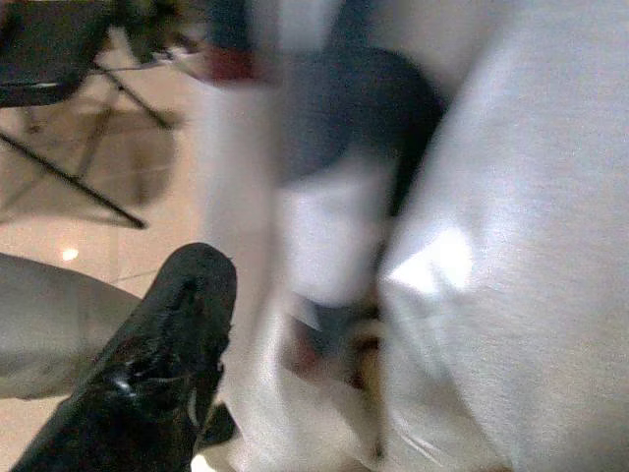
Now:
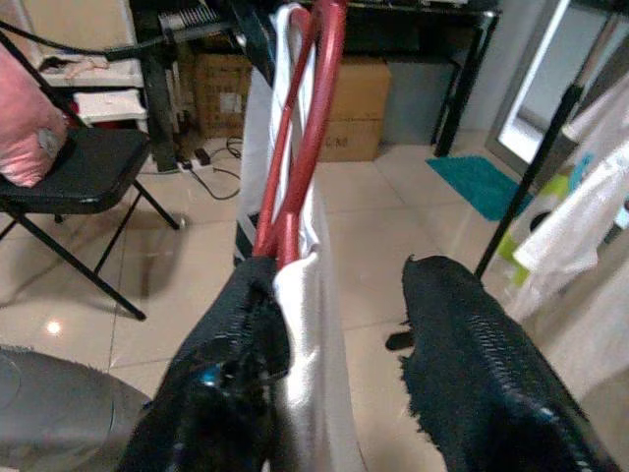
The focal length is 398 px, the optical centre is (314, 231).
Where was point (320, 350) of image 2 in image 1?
moved
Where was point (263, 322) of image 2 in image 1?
on the gripper
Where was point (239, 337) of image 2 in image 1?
on the gripper
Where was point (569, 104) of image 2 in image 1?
out of view
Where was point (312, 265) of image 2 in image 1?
moved
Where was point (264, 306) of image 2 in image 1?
on the gripper
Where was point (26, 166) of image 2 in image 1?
out of view
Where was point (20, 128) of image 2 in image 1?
out of view
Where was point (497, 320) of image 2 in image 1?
on the gripper
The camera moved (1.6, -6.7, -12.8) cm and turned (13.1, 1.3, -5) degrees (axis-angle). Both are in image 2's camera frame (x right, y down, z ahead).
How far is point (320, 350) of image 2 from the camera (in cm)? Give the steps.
Same point in image 1: it moved, so can't triangulate
Depth ≈ 7.4 cm
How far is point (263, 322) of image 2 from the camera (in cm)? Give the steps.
Same point in image 1: it moves with the camera, so can't triangulate
Depth ≈ 6.7 cm
